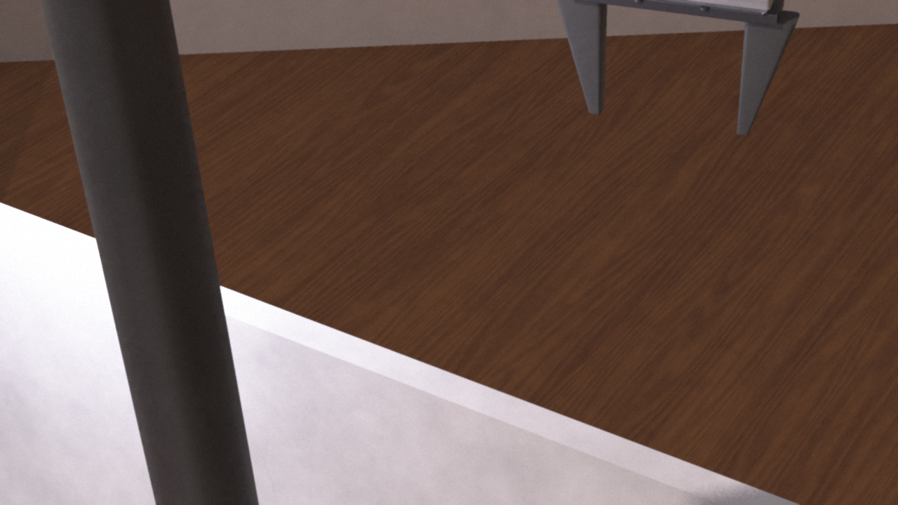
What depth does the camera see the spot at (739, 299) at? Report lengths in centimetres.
317
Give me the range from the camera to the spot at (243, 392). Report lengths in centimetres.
104
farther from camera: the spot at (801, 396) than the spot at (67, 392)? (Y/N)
Y
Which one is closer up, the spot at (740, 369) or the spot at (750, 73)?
spot at (750, 73)
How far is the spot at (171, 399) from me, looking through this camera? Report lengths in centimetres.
73
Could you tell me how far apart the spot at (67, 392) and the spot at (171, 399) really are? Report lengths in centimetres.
41
